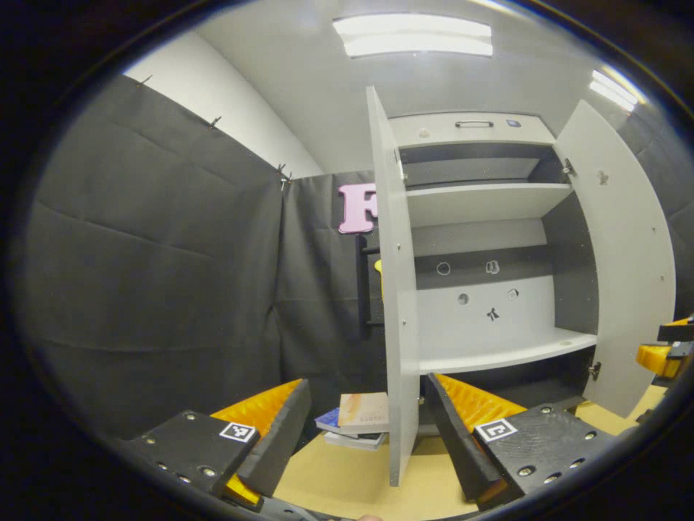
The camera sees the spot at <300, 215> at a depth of 49 inches.
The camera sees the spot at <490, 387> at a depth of 19 inches.
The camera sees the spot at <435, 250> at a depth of 29 inches.
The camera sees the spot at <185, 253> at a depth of 28 inches.
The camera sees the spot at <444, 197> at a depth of 21 inches.
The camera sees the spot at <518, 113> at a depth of 16 inches.
